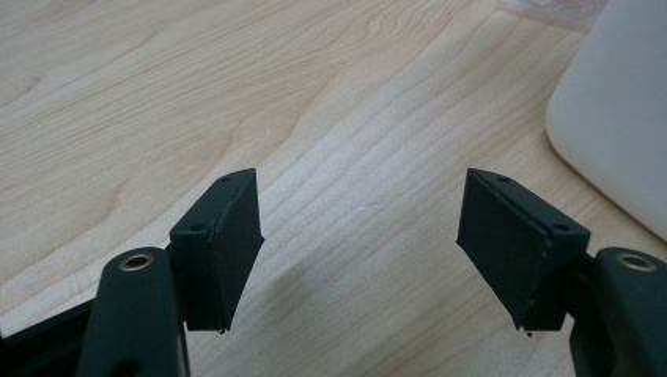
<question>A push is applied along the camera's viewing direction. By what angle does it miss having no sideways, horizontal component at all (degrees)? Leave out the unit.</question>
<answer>32</answer>
